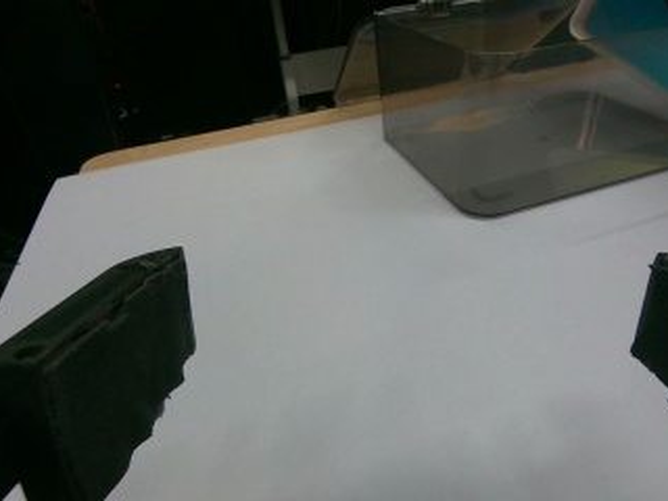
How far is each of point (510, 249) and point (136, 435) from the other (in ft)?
0.724

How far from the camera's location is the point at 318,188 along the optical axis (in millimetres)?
332

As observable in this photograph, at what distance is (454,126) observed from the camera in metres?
0.262

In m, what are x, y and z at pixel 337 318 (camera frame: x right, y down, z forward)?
(0.002, 0.033, 0.223)

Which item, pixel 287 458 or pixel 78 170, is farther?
pixel 78 170

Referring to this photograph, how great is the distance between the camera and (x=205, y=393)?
0.198 metres

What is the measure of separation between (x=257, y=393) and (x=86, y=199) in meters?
0.248

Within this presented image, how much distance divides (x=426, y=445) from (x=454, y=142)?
175mm

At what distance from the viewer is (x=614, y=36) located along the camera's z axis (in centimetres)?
22.7

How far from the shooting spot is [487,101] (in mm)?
232

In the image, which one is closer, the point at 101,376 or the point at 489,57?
the point at 101,376

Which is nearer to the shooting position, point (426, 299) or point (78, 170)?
point (426, 299)

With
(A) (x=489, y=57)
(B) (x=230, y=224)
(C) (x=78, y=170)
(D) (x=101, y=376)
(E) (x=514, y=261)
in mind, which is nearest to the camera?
(D) (x=101, y=376)

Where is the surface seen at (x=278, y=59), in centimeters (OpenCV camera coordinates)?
(-19.4, -68.0, 163.1)

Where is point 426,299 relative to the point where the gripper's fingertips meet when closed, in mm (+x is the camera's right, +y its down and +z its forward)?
(28, 17, 113)

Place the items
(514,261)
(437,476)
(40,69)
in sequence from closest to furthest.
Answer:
(437,476) → (514,261) → (40,69)

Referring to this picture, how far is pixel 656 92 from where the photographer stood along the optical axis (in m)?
0.254

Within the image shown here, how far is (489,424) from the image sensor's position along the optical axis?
0.548ft

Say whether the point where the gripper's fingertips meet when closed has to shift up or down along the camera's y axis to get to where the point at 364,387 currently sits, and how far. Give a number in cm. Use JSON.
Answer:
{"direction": "down", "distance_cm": 5.0}

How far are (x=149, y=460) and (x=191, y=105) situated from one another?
1.717 m

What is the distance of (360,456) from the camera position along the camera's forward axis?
0.165m

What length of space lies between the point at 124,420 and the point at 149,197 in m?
0.308

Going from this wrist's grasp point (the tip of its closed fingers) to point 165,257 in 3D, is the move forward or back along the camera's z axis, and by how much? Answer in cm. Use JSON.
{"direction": "back", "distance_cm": 2.7}

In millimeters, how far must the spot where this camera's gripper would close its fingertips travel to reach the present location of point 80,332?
72

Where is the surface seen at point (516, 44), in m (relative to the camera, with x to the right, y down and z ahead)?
(0.166, -0.187, 0.397)

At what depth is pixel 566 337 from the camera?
19.5 cm

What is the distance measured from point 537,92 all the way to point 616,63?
5.1 centimetres
